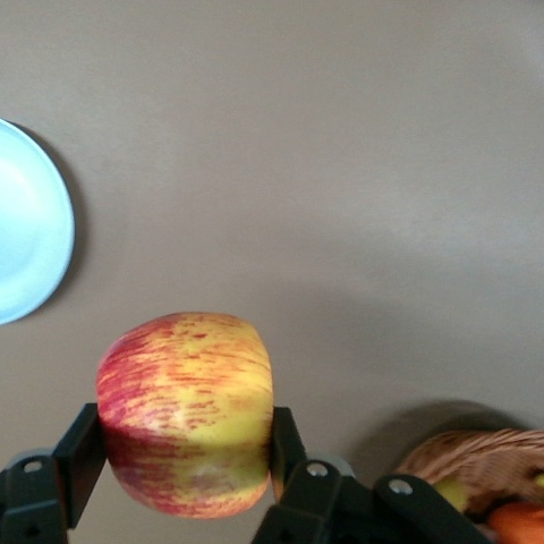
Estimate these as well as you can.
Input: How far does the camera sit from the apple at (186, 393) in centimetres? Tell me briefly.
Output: The camera is separated from the apple at (186, 393) by 12.6cm.
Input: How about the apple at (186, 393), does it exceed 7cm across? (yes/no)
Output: No.
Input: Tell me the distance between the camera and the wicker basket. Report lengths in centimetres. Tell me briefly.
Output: The camera is separated from the wicker basket by 42.9cm.
